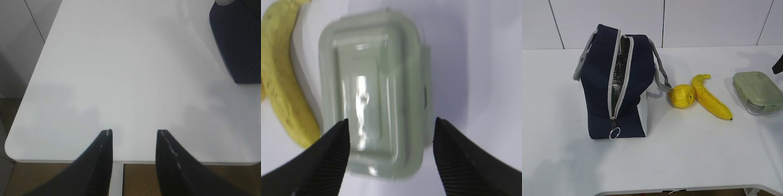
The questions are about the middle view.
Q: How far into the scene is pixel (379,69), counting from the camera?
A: 17.1 centimeters, roughly.
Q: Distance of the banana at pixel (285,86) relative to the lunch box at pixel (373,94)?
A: Somewhere around 14.3 centimeters.
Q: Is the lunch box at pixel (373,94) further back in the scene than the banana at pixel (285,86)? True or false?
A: false
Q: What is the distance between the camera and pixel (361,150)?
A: 18.7 centimeters from the camera.
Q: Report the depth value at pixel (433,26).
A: Pixel (433,26) sits about 20.9 centimeters away.
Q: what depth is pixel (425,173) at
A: Around 22.9 centimeters.
